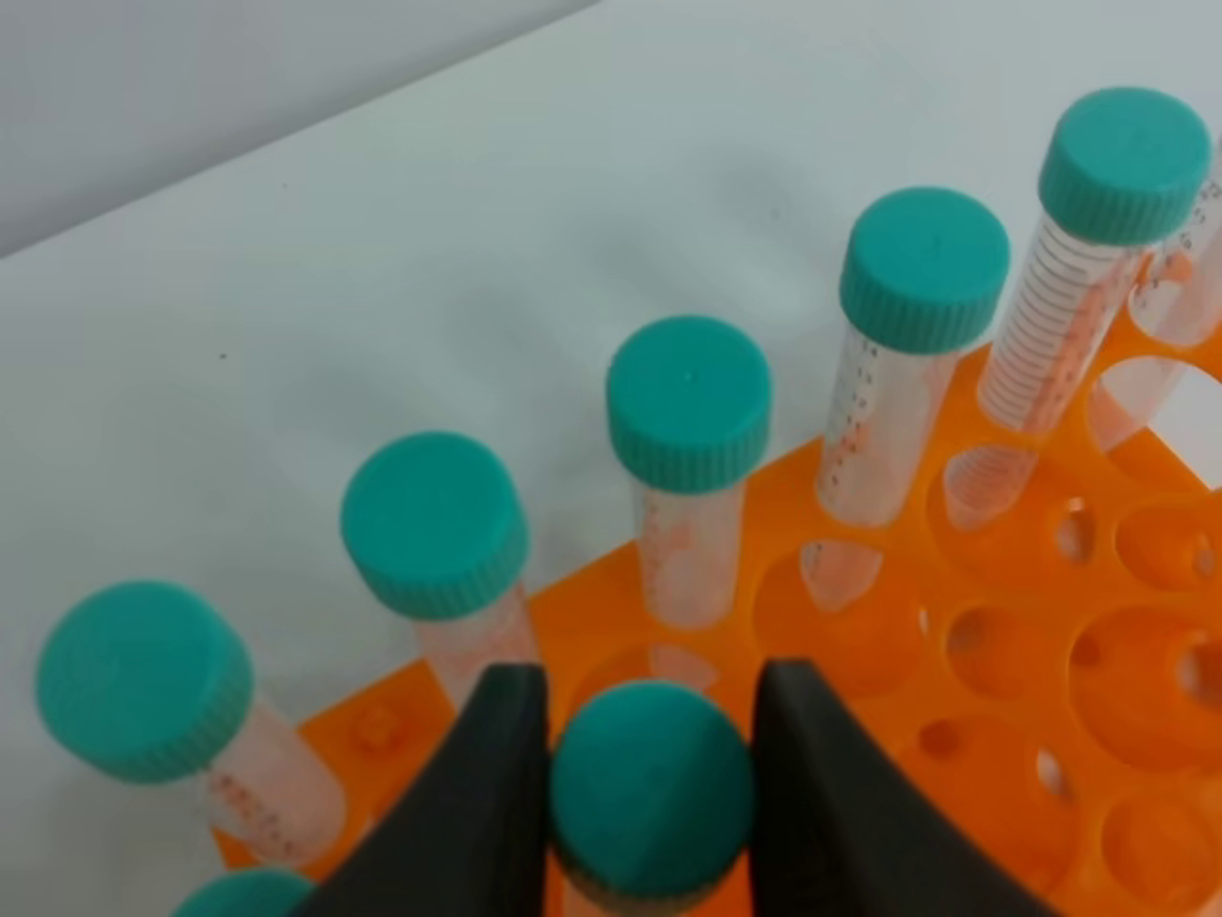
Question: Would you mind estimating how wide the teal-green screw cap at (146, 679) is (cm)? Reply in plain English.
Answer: To grasp the teal-green screw cap at (146, 679), the gripper must open about 2.3 centimeters.

